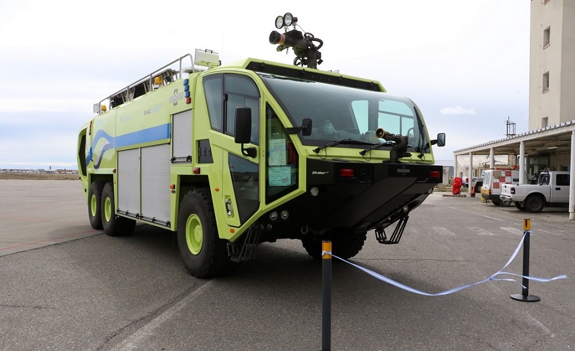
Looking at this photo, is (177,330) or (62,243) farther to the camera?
(62,243)

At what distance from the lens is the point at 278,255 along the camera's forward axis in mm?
7879

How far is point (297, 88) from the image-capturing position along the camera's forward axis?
204 inches

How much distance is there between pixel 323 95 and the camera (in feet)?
17.6

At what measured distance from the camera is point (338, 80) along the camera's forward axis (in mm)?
6082

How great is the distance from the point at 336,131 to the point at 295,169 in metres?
0.81

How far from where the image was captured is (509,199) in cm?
1916

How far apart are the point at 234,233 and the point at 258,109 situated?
1.46 metres

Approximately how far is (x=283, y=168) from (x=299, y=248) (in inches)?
167

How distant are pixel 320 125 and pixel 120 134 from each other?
17.8 feet

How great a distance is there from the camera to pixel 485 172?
22781 millimetres

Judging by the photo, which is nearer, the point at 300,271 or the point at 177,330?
the point at 177,330

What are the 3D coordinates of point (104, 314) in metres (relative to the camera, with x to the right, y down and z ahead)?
(-1.89, 1.43, 4.62)

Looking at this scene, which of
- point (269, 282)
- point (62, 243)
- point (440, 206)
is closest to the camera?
point (269, 282)

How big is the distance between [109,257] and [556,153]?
2700 cm

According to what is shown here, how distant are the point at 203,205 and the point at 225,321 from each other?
183cm

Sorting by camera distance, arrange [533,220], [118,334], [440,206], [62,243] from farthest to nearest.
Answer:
1. [440,206]
2. [533,220]
3. [62,243]
4. [118,334]

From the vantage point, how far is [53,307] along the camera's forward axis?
15.9 feet

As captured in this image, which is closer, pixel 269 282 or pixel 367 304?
pixel 367 304

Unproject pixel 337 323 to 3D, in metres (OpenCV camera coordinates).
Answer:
(0.49, 1.45, 4.39)

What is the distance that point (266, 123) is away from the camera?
15.9ft

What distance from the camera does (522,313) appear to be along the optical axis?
4840 mm

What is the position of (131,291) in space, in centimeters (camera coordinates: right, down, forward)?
(-190, 142, 545)
